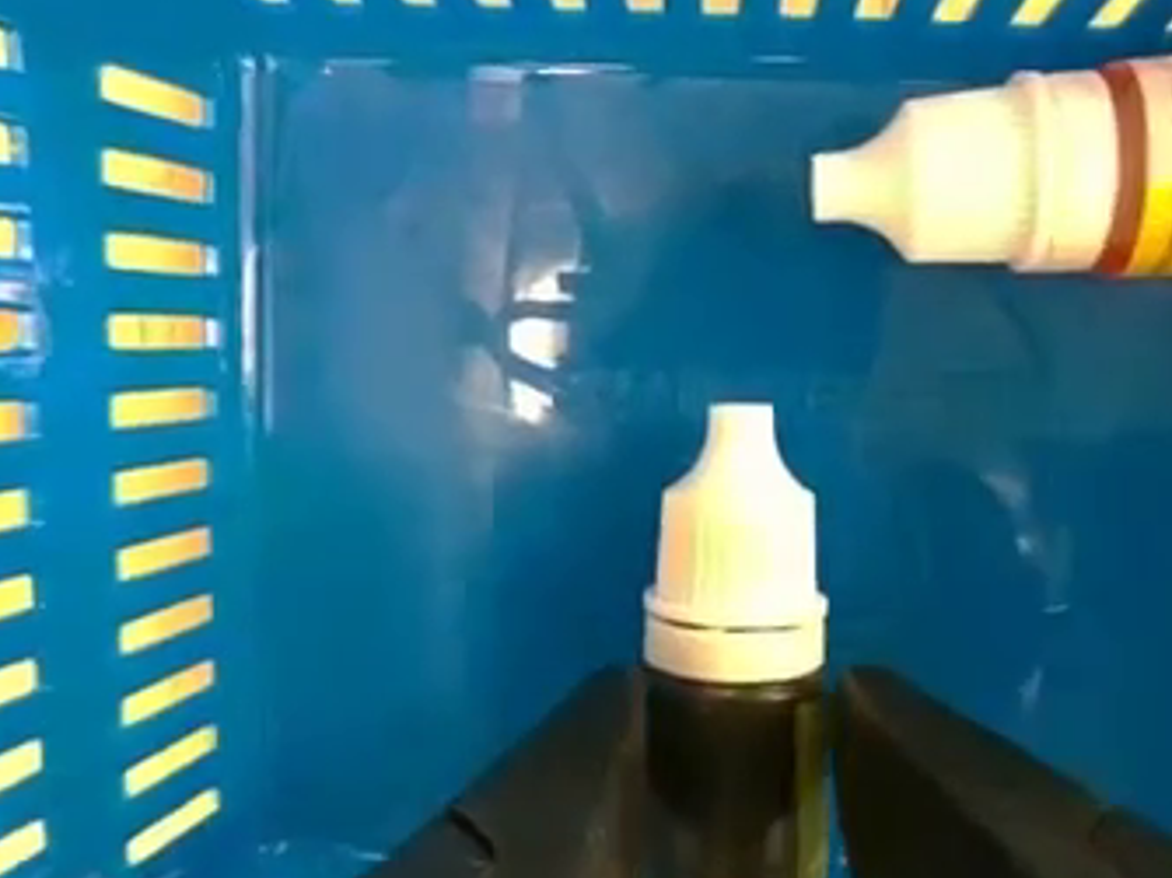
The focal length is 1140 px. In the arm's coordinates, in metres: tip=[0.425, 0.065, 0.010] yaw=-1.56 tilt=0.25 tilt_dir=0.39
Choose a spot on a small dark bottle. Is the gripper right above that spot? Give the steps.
Small dark bottle: pixel (736, 767)
Where the gripper would land: (765, 730)
Gap right in the picture ≈ -0.003 m
Gap up in the picture ≈ -0.003 m
Picture right, in the arm's axes = (cos(yaw), sin(yaw)) = (cos(-1.56), sin(-1.56)) = (0.011, -1.000)
Picture up, in the arm's axes = (-sin(yaw), cos(yaw)) = (1.000, 0.011)
Move = gap right × picture right + gap up × picture up = -0.003 × (0.011, -1.000) + (-0.003) × (1.000, 0.011) = (-0.003, 0.003) m
Target = tip + move = (0.425, 0.065) + (-0.003, 0.003) = (0.422, 0.068) m
Distance to move = √((-0.003)² + 0.003²) = 0.004 m
Lined up (within 0.02 m)? 0.004 < 0.02, so yes
